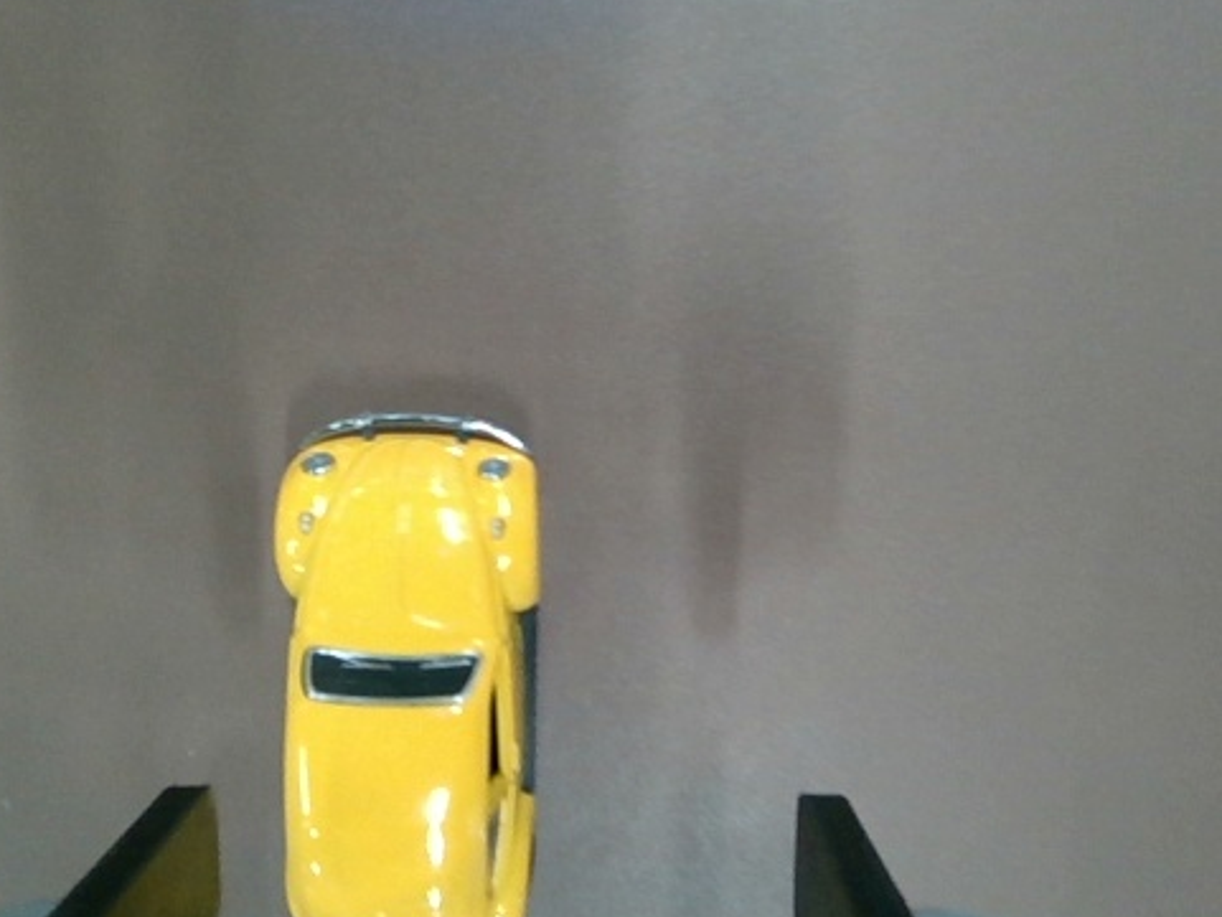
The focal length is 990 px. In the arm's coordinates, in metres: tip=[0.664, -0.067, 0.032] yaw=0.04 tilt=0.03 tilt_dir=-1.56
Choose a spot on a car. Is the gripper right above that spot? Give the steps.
Car: at (402, 704)
Going straight down, the gripper lands at: (516, 810)
Error right in the picture: about -0.016 m
Error up in the picture: about 0.023 m
Picture right, in the arm's axes = (cos(yaw), sin(yaw)) = (cos(0.04), sin(0.04)) = (0.999, 0.040)
Picture up, in the arm's axes = (-sin(yaw), cos(yaw)) = (-0.040, 0.999)
Move = error right * picture right + error up * picture up = -0.016 * (0.999, 0.040) + 0.023 * (-0.040, 0.999) = (-0.017, 0.022) m
Goal = tip + move = (0.664, -0.067) + (-0.017, 0.022) = (0.647, -0.045) m
Length of the move = sqrt((-0.017)^2 + 0.022^2) = 0.028 m
Lined up (within 0.02 m)? 0.028 >= 0.02, so no
